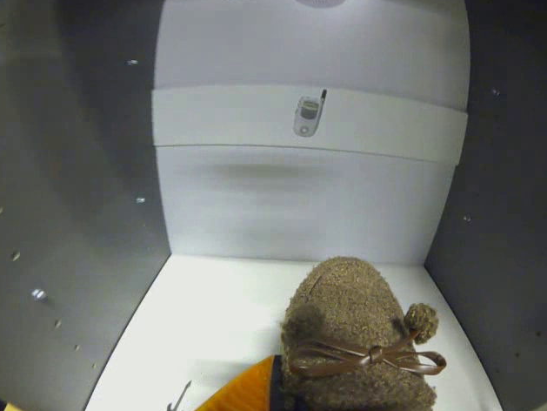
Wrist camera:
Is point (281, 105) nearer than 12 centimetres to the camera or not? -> No.
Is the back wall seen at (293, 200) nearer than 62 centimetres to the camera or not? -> Yes.
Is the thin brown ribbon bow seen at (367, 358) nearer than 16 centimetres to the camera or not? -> Yes.
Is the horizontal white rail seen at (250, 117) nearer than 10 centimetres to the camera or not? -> No.
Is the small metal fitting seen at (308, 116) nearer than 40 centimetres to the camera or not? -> Yes.
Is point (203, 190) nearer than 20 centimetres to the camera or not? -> No.
